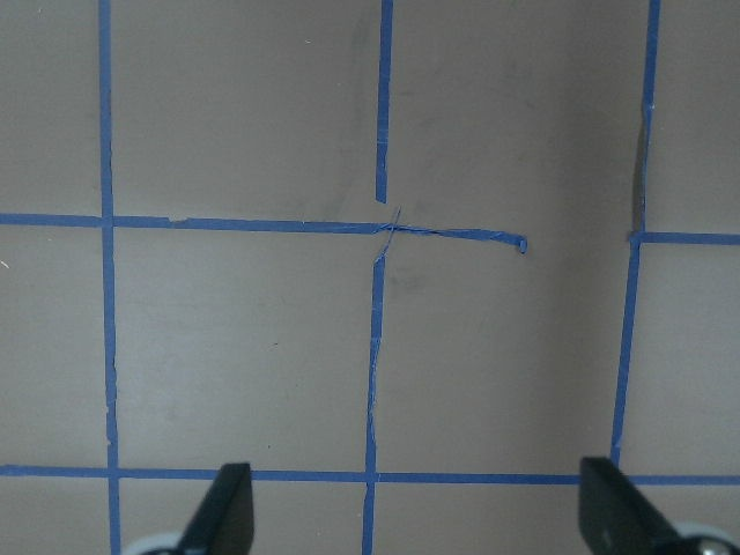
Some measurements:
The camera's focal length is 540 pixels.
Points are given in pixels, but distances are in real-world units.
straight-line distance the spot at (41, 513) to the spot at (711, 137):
72.1 centimeters
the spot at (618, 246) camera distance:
49.6 centimeters
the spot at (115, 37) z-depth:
46.1 centimeters
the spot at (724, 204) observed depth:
49.4 centimeters
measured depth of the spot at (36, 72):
46.2 centimeters
